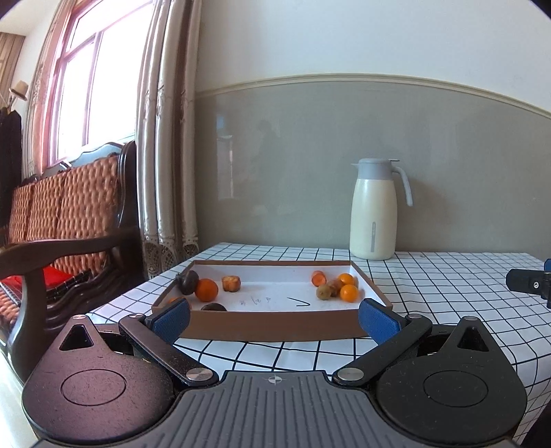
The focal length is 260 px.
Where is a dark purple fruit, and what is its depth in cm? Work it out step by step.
Location: (186, 280)
Edge pixels: (183, 271), (193, 293)
Size in pixels = √((193 − 183)² + (293 − 271)²) = 24 px
Actual size ≈ 4.1 cm
Distance = focal length × actual size ÷ size in pixels = 260 × 4.1 ÷ 24 = 44.4 cm
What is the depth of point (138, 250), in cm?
85.8
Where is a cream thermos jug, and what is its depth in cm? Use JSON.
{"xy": [374, 216], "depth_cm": 64.7}
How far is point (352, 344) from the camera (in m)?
0.318
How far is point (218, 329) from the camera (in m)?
0.326
